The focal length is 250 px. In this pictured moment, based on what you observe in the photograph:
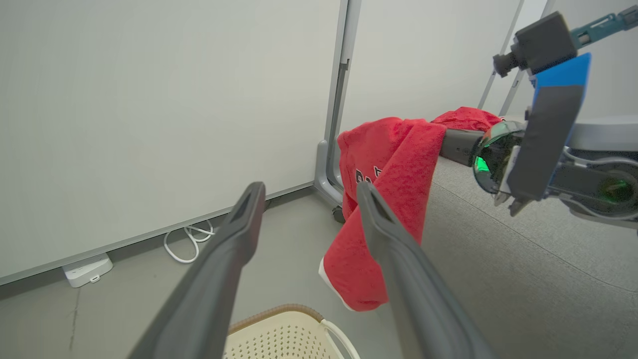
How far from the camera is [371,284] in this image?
225mm

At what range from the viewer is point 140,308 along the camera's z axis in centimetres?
54.1

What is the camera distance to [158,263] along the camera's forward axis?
648mm

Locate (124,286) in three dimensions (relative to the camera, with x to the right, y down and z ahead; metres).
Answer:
(-0.479, 0.282, 0.580)

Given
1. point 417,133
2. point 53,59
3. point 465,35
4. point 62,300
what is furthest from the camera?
point 465,35

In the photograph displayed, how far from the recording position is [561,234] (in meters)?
0.344

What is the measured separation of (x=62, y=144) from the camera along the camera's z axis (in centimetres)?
44.7

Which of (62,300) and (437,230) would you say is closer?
(437,230)

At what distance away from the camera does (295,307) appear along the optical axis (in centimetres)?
41.9

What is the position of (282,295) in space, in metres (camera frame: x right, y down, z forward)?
(-0.090, 0.308, 0.605)

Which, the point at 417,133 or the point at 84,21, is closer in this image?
the point at 417,133

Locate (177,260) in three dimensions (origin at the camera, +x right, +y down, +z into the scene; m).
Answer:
(-0.390, 0.242, 0.662)

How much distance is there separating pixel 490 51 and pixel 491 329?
134.0cm

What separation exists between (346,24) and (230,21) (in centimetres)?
33.8

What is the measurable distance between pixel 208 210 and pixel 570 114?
760 mm

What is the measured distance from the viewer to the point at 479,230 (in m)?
0.398

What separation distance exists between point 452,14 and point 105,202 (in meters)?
1.272

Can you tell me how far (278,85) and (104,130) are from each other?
402mm

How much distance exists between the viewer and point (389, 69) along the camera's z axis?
2.836 ft

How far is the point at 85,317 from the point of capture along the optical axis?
506 mm

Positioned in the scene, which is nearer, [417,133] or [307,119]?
[417,133]

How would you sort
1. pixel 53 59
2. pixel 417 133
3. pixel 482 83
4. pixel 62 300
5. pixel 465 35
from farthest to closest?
pixel 482 83 > pixel 465 35 > pixel 62 300 > pixel 53 59 > pixel 417 133

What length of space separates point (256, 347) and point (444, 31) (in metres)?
1.181
